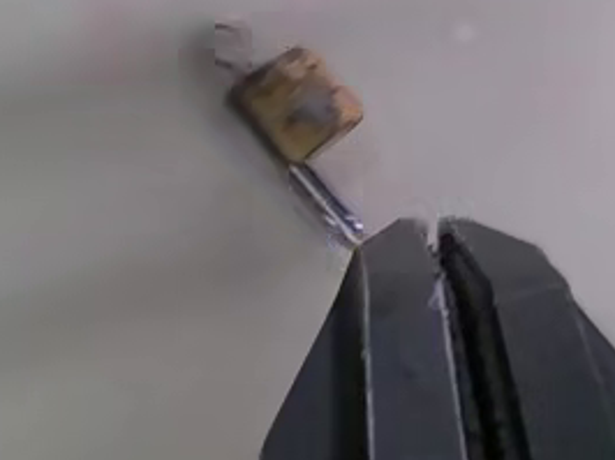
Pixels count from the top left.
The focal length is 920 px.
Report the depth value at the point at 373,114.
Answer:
Approximately 208 millimeters
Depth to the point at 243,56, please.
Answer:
Approximately 201 millimeters
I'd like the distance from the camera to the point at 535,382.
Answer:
Approximately 67 millimeters
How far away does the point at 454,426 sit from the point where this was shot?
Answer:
Approximately 66 millimeters
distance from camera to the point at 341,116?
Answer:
Approximately 199 millimeters
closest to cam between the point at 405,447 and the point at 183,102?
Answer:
The point at 405,447
